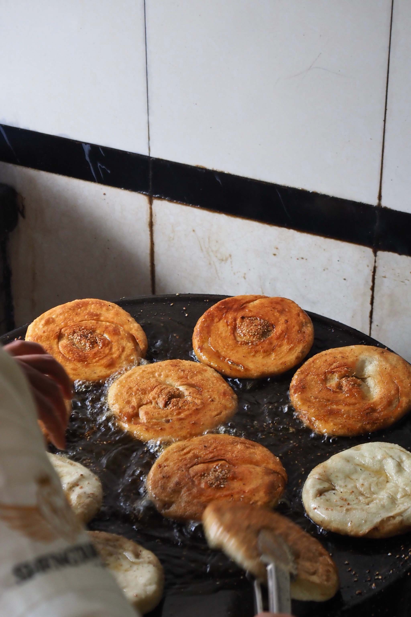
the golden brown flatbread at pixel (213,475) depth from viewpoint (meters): 0.947
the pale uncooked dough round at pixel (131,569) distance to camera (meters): 0.838
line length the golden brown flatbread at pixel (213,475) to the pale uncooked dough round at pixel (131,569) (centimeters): 14.9
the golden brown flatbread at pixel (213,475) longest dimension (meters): 0.142
